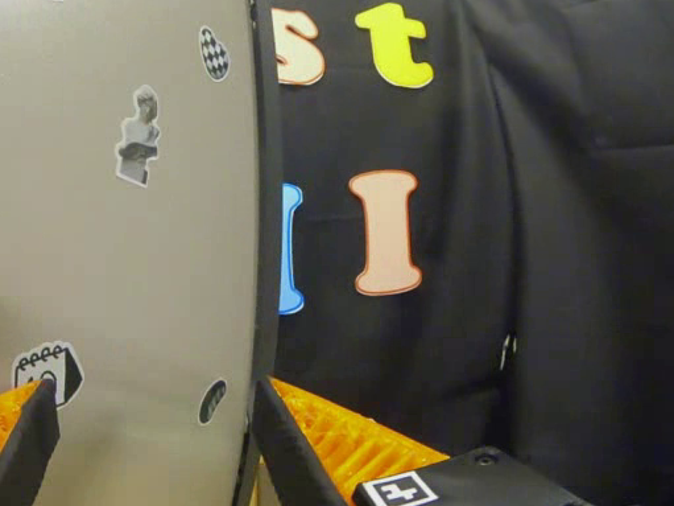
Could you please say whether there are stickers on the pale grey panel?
Yes, there are.
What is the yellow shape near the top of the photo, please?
A letter t
I'd like to know which is nearer the camera: the surface at 288,403 or the surface at 288,139.
the surface at 288,403
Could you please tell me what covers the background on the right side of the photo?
Black fabric
I need to know which is nearer the camera, the surface at 197,160 or the surface at 249,196.
the surface at 197,160
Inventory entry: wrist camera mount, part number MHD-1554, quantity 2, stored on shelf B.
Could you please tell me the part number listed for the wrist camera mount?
MHD-1554
Along the viewing direction, how far away is the spot located at 44,227? A rough figure will do.
127 mm
